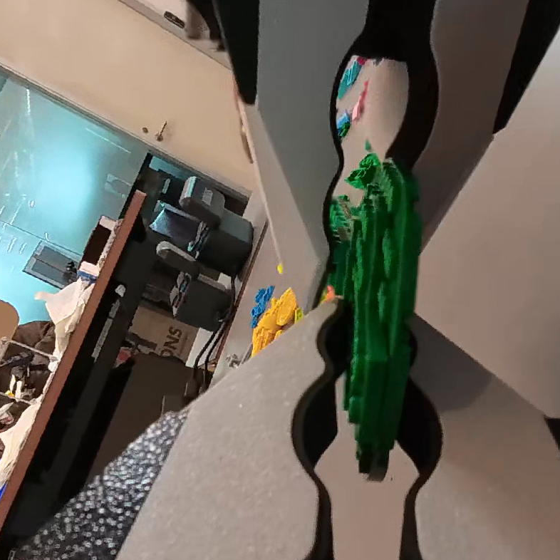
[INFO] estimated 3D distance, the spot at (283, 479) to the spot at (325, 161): 9 cm.
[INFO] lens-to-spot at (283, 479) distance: 8 cm.
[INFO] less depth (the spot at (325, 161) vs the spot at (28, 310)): The spot at (325, 161).
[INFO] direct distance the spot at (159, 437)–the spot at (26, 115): 462 cm.
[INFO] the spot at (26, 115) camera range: 431 cm.
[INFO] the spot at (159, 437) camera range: 9 cm.
